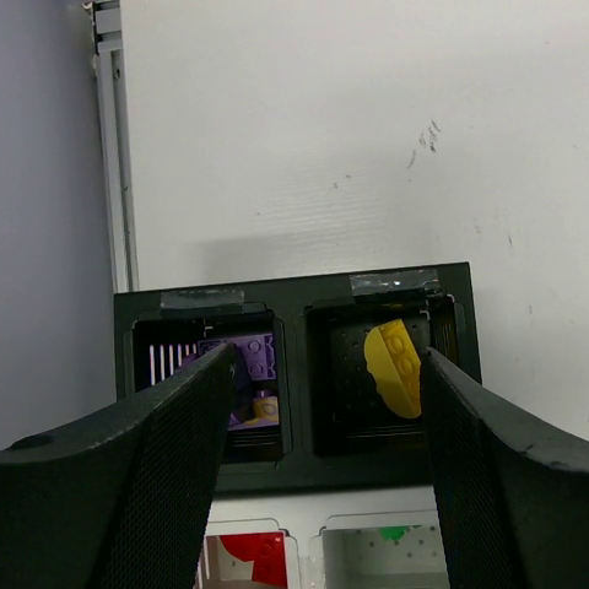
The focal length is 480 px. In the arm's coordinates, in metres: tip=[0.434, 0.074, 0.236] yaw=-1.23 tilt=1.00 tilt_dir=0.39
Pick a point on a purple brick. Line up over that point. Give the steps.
Purple brick: at (257, 349)
Spot straight below the gripper: (359, 355)
Offset right in the image: about -0.069 m
Offset up in the image: about 0.003 m
Image right, in the arm's axes = (cos(yaw), sin(yaw)) = (cos(-1.23), sin(-1.23)) = (0.334, -0.942)
Image up, in the arm's axes = (-sin(yaw), cos(yaw)) = (0.942, 0.334)
Move = offset right * image right + offset up * image up = -0.069 * (0.334, -0.942) + 0.003 * (0.942, 0.334) = (-0.020, 0.066) m
New position = tip + move = (0.434, 0.074) + (-0.020, 0.066) = (0.414, 0.140) m
Length of the move = sqrt((-0.020)^2 + 0.066^2) = 0.069 m
Lined up already (within 0.02 m)? 0.069 >= 0.02, so no
